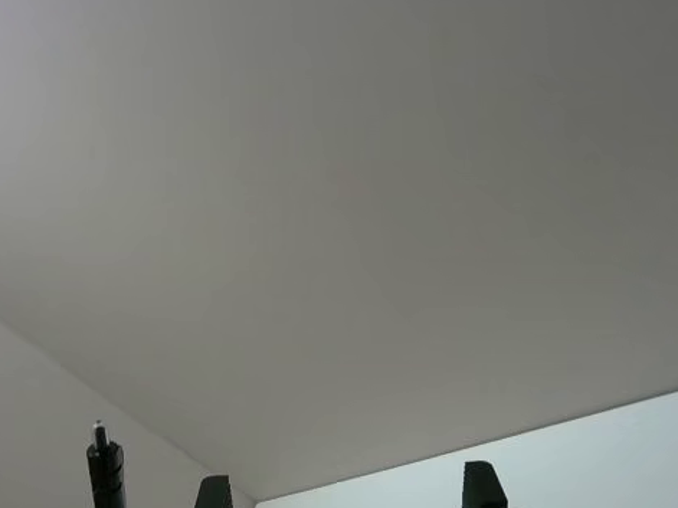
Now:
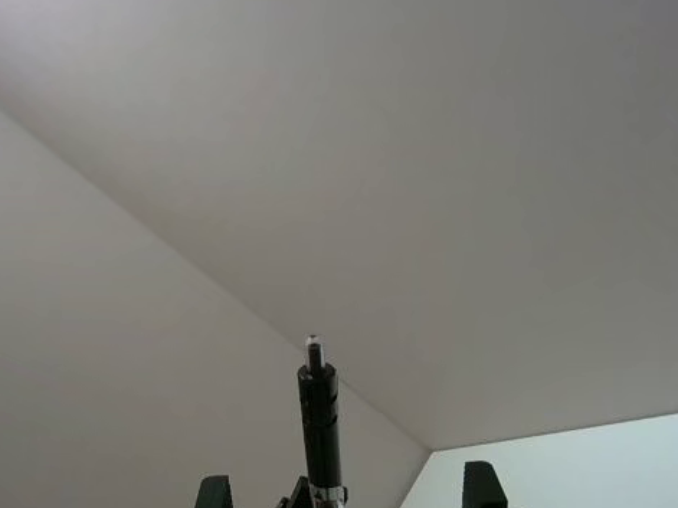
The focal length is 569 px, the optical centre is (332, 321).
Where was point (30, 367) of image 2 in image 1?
out of view
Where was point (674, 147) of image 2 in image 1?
[417, 253]
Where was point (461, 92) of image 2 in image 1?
[257, 197]
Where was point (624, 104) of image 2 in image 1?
[378, 219]
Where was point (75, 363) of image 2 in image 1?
out of view
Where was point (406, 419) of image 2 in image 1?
[230, 474]
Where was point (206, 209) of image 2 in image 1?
[22, 273]
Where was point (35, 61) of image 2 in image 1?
out of view
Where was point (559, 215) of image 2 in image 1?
[342, 297]
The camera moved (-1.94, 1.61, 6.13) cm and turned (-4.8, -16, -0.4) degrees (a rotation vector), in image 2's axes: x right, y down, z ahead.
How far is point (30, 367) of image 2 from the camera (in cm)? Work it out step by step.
Match in image 1: out of view, so can't triangulate
Estimated depth ≈ 72.5 cm
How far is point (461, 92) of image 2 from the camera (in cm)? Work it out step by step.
Match in image 1: (257, 197)
Lens distortion: small
Corrected for the turn = (257, 197) rotated by (4.8, 16, 0.4) degrees = (418, 145)
Disparity in y = 145 - 92 = 53 px
Pixels from centre = 145 - 321 = -176 px
Depth = (focal length * move down - pixels from centre * move ahead) / disparity = (569 * 1.61 - (-176) * 6.13) / 53 = (916.09 - (-1078.88)) / 53 = 1994.97 / 53 = 37.6 cm
